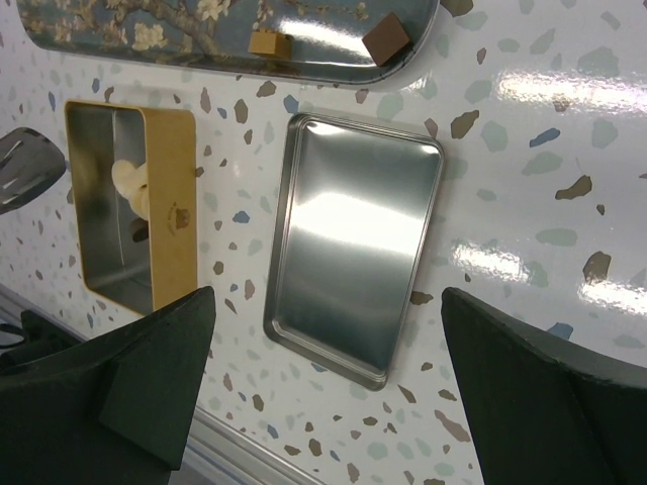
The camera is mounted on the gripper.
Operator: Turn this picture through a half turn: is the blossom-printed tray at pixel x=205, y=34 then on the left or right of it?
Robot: right
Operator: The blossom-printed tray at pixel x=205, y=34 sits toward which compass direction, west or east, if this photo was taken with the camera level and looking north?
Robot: west
